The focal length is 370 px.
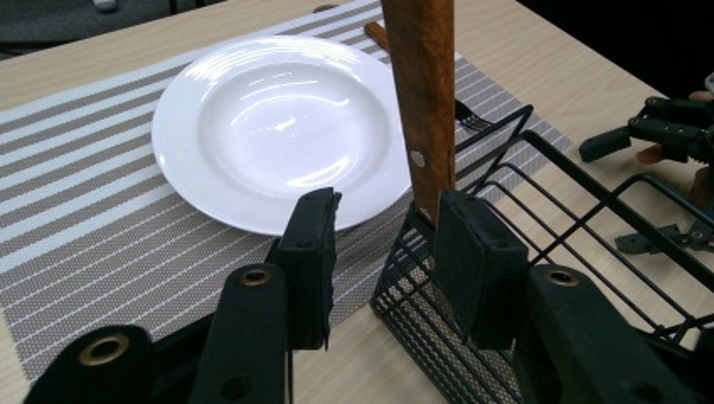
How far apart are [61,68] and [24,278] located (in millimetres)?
210

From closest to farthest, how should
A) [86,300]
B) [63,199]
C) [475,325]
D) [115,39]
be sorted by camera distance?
1. [475,325]
2. [86,300]
3. [63,199]
4. [115,39]

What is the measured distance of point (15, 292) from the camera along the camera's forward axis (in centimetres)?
22.8

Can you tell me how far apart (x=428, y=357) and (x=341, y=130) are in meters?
0.193

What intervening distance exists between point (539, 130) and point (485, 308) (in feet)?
1.109

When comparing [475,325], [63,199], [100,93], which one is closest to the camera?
[475,325]

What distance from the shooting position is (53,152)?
0.285 meters

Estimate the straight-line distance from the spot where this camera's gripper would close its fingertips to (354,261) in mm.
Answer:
155

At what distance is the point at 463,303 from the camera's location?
0.082 metres

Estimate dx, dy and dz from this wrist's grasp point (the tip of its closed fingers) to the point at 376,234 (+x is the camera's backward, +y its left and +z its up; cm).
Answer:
(-16.4, -0.5, -1.7)

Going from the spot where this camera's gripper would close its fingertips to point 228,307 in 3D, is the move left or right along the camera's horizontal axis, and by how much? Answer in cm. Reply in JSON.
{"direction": "left", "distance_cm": 3.1}

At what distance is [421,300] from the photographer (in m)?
0.250

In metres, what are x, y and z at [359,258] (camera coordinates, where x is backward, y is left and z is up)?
(-0.266, -0.002, -0.041)

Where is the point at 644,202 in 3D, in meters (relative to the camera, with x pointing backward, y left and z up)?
(-0.320, -0.254, 0.000)

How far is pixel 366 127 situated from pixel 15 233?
0.868ft

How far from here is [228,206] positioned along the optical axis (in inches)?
9.47

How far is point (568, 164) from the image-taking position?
0.534 feet

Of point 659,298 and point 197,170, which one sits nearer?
point 197,170

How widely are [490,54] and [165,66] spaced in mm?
347

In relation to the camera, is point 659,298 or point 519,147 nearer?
point 659,298

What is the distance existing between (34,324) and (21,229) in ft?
0.236

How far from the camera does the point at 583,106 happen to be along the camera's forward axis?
1.273ft

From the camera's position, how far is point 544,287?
0.221 ft

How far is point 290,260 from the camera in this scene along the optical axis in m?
0.073

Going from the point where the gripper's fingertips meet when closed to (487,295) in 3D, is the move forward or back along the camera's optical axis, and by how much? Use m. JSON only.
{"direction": "back", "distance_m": 0.039}

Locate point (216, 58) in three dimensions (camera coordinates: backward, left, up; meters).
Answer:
(-0.313, 0.121, 0.124)

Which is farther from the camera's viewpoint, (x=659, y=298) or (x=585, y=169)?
(x=585, y=169)
